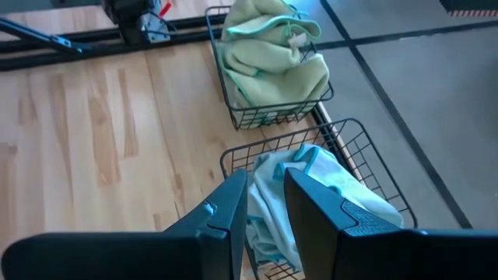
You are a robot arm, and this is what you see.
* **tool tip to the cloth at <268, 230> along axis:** 8.5in
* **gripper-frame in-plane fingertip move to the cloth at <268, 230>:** right: 0.9in; down: 8.3in
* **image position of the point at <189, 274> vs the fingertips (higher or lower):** lower
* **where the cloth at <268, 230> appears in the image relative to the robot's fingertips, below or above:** below
